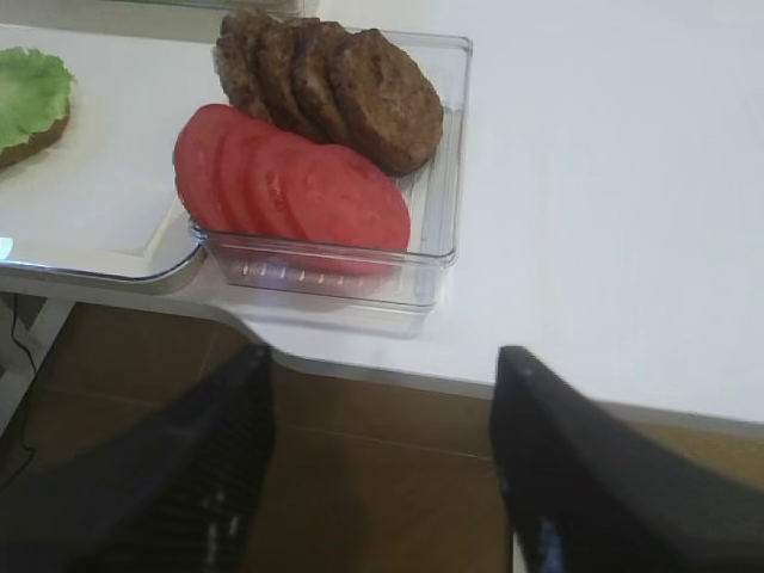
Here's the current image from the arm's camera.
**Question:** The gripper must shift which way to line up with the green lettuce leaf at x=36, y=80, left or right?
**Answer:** left

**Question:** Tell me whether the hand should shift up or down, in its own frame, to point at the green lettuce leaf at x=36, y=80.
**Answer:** up

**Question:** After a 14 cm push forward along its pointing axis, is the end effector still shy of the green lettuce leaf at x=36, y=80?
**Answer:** yes

